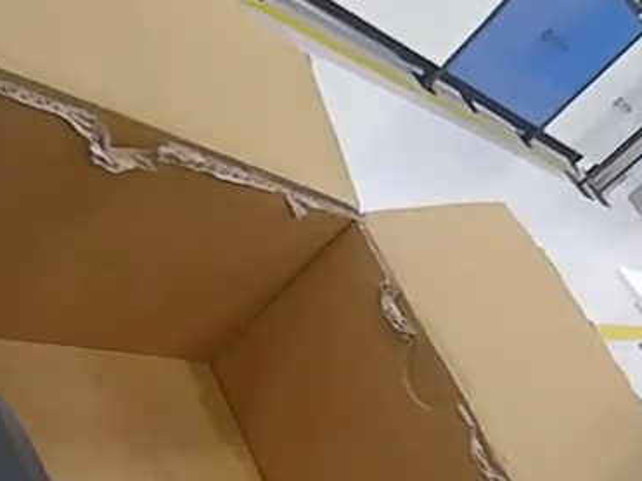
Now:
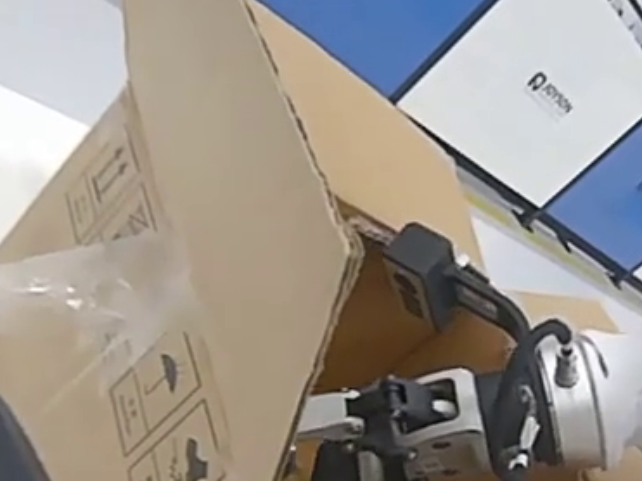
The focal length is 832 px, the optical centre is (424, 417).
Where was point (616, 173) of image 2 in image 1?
[518, 23]
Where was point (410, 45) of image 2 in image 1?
out of view
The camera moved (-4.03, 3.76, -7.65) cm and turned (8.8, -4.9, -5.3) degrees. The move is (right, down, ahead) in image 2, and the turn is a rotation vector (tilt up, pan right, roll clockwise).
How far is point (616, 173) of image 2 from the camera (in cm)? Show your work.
Match in image 1: (518, 23)
Lens distortion: small
With the camera's turn undone = (518, 23) rotated by (-8.8, 4.9, 5.3) degrees = (612, 178)
Parallax in y = 178 − 173 = 5 px, too small to triangulate
Depth by eye ≈ 460.5 cm
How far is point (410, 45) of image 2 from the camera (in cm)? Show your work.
Match in image 1: out of view, so can't triangulate
Depth by eye ≈ 323.5 cm
